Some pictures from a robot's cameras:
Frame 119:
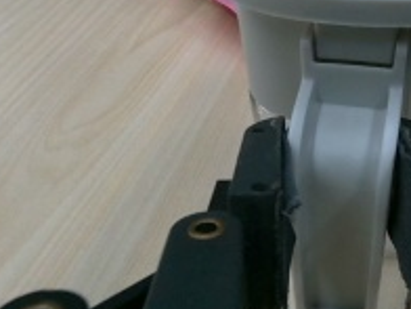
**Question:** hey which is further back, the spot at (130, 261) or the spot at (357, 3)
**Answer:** the spot at (130, 261)

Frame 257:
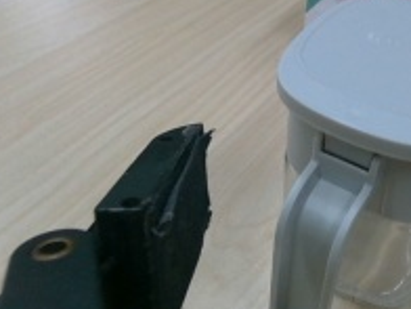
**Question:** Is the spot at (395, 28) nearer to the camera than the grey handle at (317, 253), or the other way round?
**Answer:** the grey handle at (317, 253)

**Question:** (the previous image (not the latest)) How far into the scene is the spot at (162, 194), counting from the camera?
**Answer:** 206 millimetres

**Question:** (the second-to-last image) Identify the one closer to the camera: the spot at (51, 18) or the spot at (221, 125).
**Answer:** the spot at (221, 125)

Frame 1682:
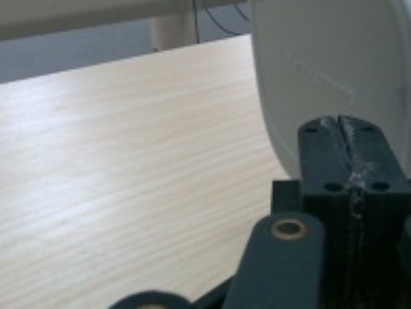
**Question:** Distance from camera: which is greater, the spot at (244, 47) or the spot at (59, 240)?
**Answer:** the spot at (244, 47)

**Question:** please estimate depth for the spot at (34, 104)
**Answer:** 437 millimetres

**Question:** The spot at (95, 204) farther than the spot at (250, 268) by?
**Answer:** 248 millimetres

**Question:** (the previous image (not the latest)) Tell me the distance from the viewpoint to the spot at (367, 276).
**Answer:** 188 millimetres

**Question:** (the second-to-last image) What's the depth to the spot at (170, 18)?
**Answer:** 411 millimetres

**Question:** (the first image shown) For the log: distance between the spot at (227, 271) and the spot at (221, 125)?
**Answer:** 168 millimetres

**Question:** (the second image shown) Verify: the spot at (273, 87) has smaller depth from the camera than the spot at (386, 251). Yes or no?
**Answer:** no

